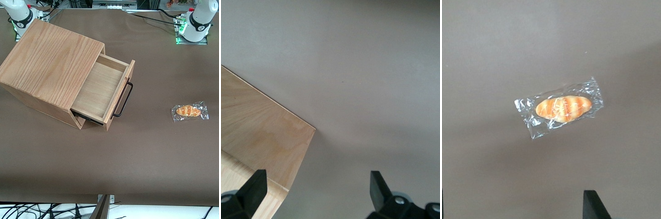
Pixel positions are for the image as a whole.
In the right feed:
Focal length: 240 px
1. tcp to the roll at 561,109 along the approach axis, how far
approximately 41.7 cm
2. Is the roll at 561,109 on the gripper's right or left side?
right
